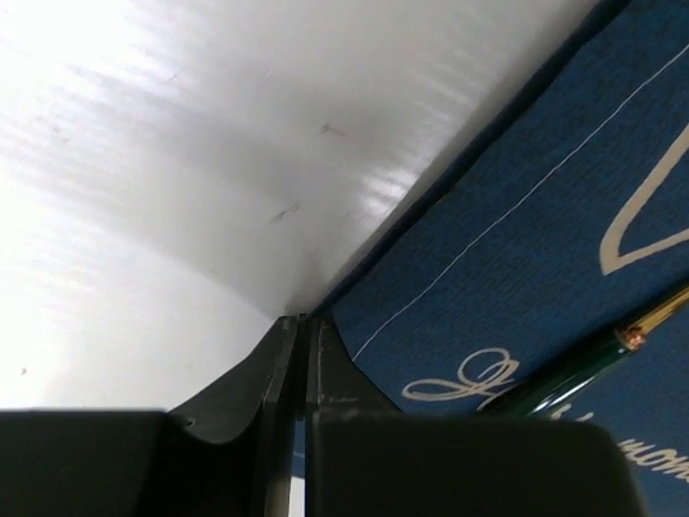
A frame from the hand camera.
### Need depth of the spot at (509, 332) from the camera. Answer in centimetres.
15.4 centimetres

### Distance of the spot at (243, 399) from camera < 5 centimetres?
nope

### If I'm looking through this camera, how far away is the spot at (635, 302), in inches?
5.8 inches

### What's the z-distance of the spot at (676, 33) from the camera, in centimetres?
9.7 centimetres

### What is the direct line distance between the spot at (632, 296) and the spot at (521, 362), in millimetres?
39 millimetres

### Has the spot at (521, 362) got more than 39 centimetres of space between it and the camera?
nope

